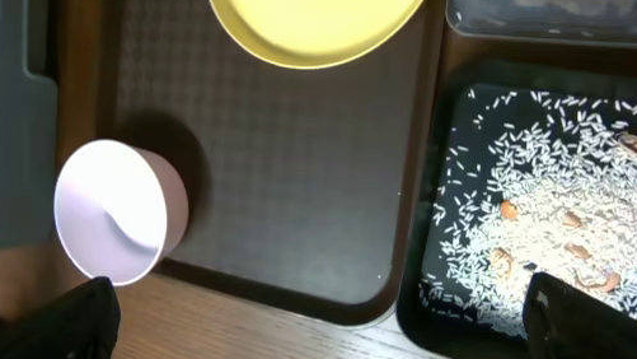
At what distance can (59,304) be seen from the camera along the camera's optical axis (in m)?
0.078

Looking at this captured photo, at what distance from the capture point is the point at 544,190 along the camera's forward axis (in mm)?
271

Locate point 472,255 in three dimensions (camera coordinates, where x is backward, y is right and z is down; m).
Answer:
(-0.289, 0.106, 0.052)

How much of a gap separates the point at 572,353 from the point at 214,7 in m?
0.317

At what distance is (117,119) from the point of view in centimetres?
38.1

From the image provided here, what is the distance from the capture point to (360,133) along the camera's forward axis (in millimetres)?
307

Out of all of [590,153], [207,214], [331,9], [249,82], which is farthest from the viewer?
[207,214]

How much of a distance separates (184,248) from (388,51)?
0.787ft

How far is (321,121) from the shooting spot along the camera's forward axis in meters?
0.316

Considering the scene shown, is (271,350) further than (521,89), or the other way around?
(271,350)

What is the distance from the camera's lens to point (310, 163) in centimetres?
32.2

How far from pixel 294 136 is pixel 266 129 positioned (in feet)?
0.083

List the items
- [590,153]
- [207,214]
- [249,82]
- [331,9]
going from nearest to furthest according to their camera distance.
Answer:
[590,153]
[331,9]
[249,82]
[207,214]

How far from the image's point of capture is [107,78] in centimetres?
38.1

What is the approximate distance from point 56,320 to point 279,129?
0.262 metres

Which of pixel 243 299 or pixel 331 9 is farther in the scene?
pixel 243 299

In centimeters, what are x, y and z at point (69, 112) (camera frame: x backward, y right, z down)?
(-40.1, -24.8, -6.6)

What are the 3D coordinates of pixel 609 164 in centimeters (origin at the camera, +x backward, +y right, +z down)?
(-25.8, 18.2, -0.9)

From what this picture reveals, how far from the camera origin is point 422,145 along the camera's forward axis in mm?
288

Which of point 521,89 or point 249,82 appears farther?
point 249,82

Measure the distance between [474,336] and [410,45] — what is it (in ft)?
0.684

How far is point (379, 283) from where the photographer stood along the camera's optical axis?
12.25 inches

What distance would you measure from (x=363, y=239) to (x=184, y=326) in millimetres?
188
